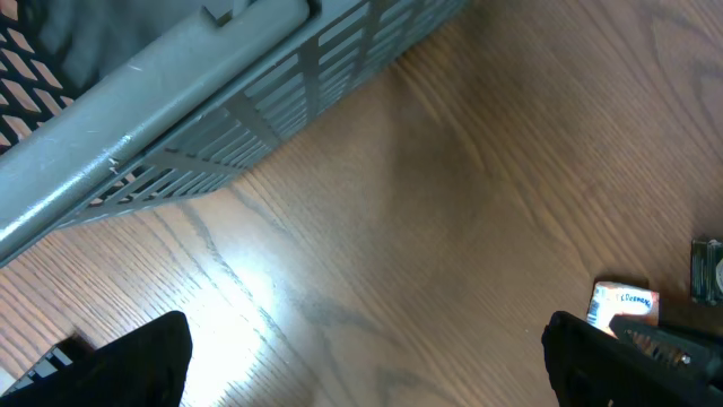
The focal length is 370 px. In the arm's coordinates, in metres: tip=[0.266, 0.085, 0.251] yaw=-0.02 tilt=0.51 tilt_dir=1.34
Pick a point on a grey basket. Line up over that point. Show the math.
Grey basket: pixel (194, 106)
Going straight down, the gripper lands at: (332, 250)
Error right in the image ~ -0.051 m
Error up in the image ~ 0.066 m
Image right, in the arm's axes = (cos(yaw), sin(yaw)) = (cos(-0.02), sin(-0.02)) = (1.000, -0.020)
Image up, in the arm's axes = (-sin(yaw), cos(yaw)) = (0.020, 1.000)
Move = error right * image right + error up * image up = -0.051 * (1.000, -0.020) + 0.066 * (0.020, 1.000) = (-0.050, 0.067) m
Target = tip + move = (0.266, 0.085) + (-0.050, 0.067) = (0.216, 0.152) m
Distance to move = sqrt((-0.050)**2 + 0.067**2) = 0.084 m
Lined up to begin with (within 0.02 m)? 0.084 >= 0.02, so no
